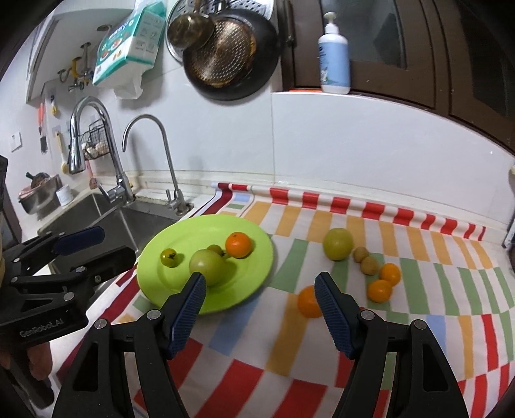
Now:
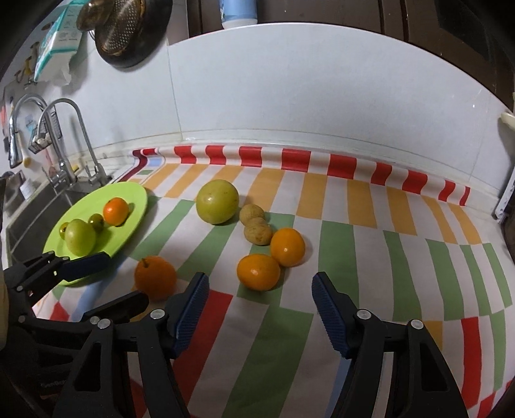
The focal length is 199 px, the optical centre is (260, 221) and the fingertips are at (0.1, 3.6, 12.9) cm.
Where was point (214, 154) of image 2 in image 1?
[309, 200]
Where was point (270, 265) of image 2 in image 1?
[389, 285]
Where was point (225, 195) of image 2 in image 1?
[347, 240]
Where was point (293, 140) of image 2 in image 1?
[371, 195]
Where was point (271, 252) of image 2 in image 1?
[384, 278]
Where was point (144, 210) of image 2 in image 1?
[271, 246]
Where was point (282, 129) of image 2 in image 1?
[364, 185]
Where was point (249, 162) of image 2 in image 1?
[336, 210]
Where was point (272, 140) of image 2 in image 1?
[356, 193]
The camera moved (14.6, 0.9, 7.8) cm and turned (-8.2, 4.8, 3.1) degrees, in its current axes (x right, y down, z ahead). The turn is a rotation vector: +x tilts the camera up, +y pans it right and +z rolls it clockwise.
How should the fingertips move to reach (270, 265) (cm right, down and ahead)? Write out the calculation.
In image 1: (389, 285)
Lens distortion: too large to triangulate
Depth by eye ≈ 15.5 cm
Right of the camera = (x − centre x) × depth / focal length = (270 − 260) × 15.5 / 199 = 0.8 cm
Down from the camera = (y − centre y) × depth / focal length = (265 − 221) × 15.5 / 199 = 3.4 cm
Offset = (right, down, depth) − fingertips = (0.8, 3.4, 15.5) − (0.1, 3.6, 12.9) = (0.7, -0.2, 2.6) cm
Between the fingers? no
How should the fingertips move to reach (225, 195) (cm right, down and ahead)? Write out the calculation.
In image 1: (347, 240)
Lens distortion: too large to triangulate
Depth by eye ≈ 20.6 cm
Right of the camera = (x − centre x) × depth / focal length = (225 − 260) × 20.6 / 199 = -3.6 cm
Down from the camera = (y − centre y) × depth / focal length = (195 − 221) × 20.6 / 199 = -2.7 cm
Offset = (right, down, depth) − fingertips = (-3.6, -2.7, 20.6) − (0.1, 3.6, 12.9) = (-3.7, -6.3, 7.7) cm
Between the fingers? no
